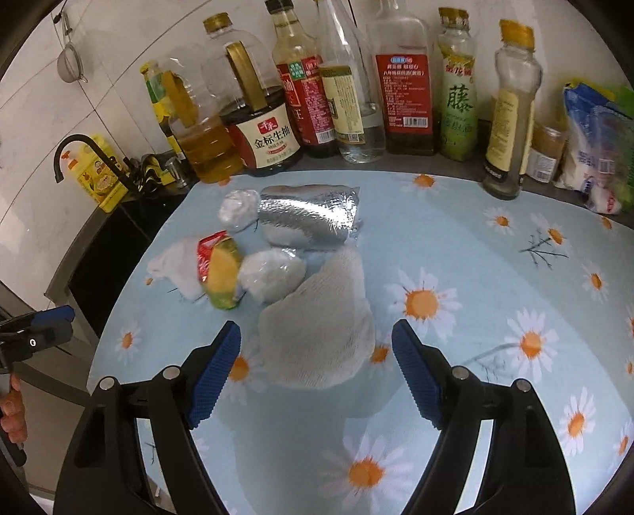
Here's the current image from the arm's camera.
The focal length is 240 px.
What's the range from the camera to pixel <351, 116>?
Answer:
23.8 cm.
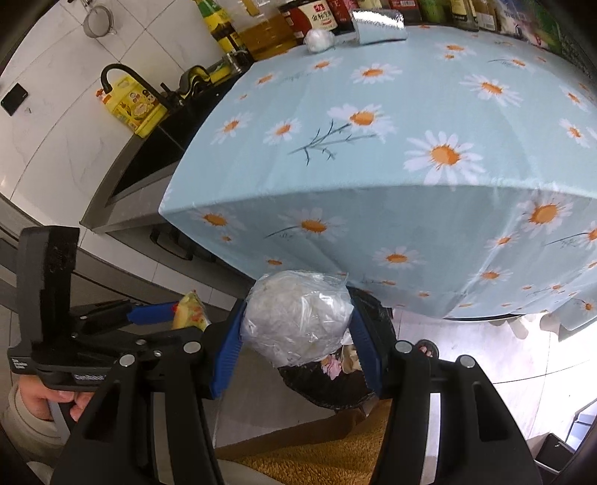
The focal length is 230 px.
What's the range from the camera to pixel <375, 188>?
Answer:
13.4 cm.
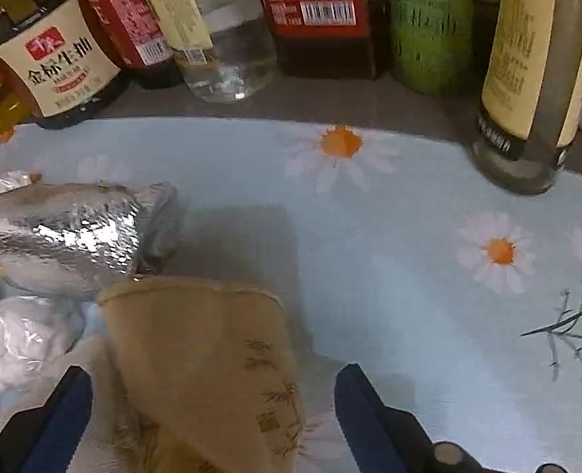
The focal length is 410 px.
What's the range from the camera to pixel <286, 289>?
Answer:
18.0 cm.
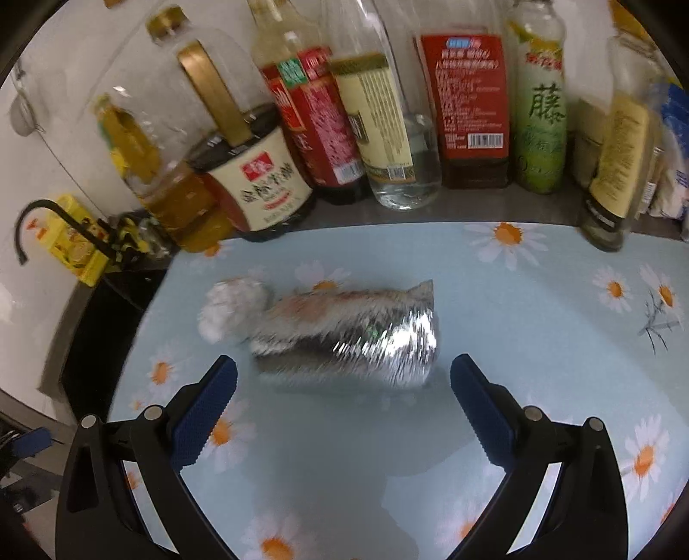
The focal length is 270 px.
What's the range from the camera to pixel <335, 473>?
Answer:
12.4 cm.
